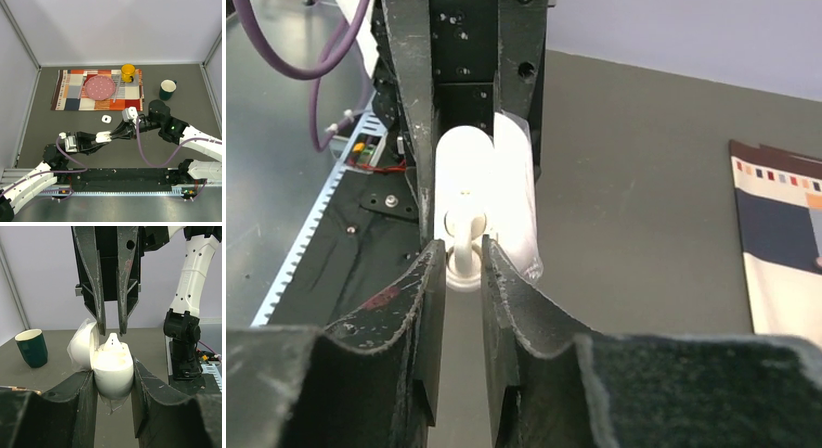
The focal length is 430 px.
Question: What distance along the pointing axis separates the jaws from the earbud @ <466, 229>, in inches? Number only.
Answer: 0.4

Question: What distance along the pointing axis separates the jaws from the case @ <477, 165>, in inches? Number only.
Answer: 1.5

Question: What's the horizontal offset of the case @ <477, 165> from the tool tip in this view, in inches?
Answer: right by 0.2

